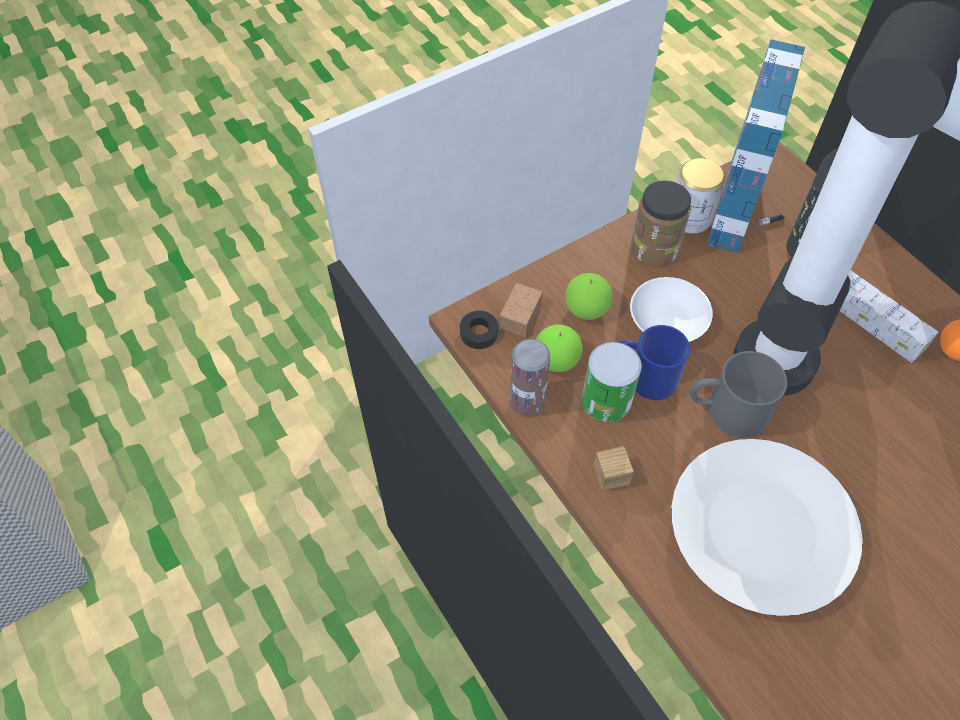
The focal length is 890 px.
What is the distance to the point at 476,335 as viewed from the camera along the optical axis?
138.4 cm

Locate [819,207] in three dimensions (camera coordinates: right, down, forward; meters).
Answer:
(0.413, -0.185, 1.082)

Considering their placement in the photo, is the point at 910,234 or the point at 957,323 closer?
the point at 957,323

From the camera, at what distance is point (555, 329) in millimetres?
1333

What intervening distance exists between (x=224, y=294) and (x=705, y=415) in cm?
145.3

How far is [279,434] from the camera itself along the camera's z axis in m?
2.115

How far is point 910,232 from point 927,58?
898mm

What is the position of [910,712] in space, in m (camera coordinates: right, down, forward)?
(0.532, 0.435, 1.099)

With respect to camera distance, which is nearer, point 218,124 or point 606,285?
point 606,285

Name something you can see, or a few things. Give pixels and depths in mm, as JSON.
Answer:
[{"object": "mug", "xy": [749, 385], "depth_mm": 1341}, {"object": "bowl", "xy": [672, 306], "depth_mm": 1432}]

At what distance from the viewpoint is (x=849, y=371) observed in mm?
1368

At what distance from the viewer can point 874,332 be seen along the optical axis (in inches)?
55.05

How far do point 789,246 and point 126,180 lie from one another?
1.906m

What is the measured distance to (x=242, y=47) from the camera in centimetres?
288.6

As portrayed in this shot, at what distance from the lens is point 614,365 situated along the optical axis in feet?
4.085

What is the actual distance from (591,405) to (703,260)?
0.366 m

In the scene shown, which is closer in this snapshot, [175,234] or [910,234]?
[910,234]

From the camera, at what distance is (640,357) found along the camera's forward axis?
4.213ft
